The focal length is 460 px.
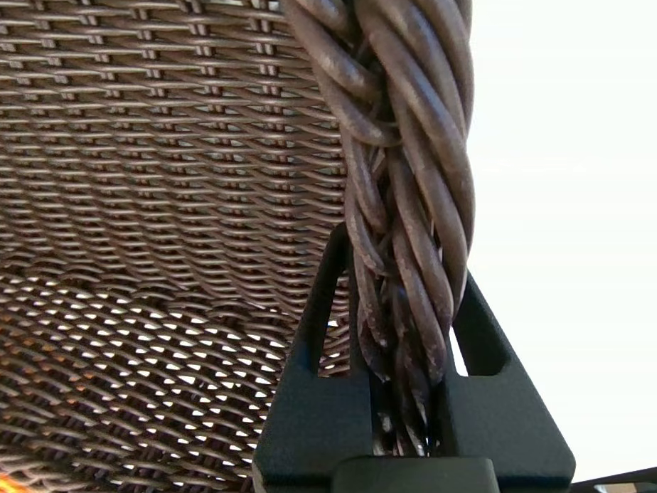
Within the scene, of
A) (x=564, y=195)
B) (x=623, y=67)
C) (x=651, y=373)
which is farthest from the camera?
(x=651, y=373)

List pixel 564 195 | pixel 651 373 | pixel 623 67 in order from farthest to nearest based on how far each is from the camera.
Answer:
pixel 651 373 → pixel 564 195 → pixel 623 67

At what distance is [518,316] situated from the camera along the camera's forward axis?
0.817 ft

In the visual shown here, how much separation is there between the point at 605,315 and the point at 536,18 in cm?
15.1

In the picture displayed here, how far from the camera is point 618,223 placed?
8.16 inches

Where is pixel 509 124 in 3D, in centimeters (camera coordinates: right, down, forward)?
(7.9, -5.3, 19.8)

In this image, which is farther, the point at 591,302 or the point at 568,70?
the point at 591,302

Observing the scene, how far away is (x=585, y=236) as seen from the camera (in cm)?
21.5

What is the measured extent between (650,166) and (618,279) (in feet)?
0.196

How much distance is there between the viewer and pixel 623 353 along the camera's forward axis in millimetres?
241

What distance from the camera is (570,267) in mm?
226

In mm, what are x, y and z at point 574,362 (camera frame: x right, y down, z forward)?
(139, 65, 253)

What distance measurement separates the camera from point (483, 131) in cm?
20.3

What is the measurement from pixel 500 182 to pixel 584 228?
0.150 ft

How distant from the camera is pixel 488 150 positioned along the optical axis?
207 millimetres

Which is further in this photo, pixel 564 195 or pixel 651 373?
pixel 651 373

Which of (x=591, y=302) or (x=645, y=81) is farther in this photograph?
(x=591, y=302)

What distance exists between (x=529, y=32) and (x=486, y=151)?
5.1 cm

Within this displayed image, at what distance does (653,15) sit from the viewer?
0.537ft

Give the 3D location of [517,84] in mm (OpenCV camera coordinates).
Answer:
(79, -67, 189)

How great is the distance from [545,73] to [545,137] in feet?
0.089

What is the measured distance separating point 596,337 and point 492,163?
0.380ft

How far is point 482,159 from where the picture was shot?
0.689 ft
